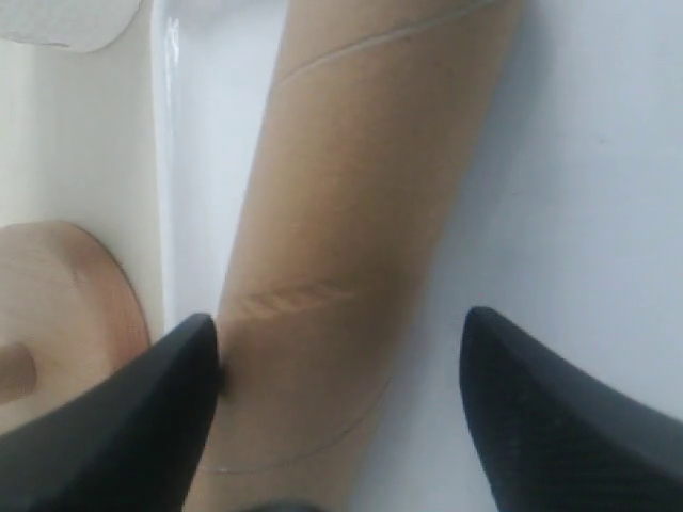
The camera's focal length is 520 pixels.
- What's the sideways correction so the jaws line up with the brown cardboard tube seen at (385, 82) (metres)?
- 0.007 meters to the right
- In the image seen by the wrist camera, must the arm shift upward or downward to aim at the brown cardboard tube seen at (385, 82)?
A. down
B. up
- B.
